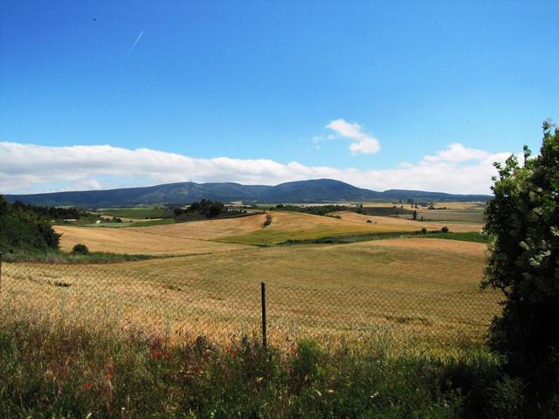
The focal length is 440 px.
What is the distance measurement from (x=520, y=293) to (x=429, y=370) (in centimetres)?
146

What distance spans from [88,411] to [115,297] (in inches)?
452

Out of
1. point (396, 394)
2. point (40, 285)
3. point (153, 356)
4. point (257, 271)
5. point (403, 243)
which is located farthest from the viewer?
point (403, 243)

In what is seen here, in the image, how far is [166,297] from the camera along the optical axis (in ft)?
61.8

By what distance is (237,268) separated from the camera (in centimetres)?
3528

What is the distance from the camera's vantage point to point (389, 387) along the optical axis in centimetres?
494

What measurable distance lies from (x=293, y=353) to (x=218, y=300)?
13407 millimetres

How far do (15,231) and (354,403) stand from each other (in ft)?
135

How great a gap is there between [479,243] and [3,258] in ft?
151

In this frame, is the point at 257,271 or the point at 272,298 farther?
the point at 257,271

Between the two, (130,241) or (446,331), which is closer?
(446,331)

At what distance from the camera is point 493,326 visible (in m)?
5.99

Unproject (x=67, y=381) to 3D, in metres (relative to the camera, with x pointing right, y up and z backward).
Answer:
(-2.33, -1.89, -4.86)

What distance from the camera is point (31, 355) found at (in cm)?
562

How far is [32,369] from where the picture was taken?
5.04 metres

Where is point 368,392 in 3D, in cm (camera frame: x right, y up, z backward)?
(97, -200, -483)

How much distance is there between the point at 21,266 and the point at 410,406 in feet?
90.5

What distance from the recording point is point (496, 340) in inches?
227

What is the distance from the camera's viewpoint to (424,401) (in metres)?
4.65

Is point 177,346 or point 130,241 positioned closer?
point 177,346

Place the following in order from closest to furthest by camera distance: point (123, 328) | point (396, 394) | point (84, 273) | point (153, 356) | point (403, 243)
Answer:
point (396, 394) < point (153, 356) < point (123, 328) < point (84, 273) < point (403, 243)

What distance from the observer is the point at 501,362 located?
5551mm

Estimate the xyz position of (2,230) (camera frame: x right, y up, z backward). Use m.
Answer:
(-23.16, -1.79, -36.88)
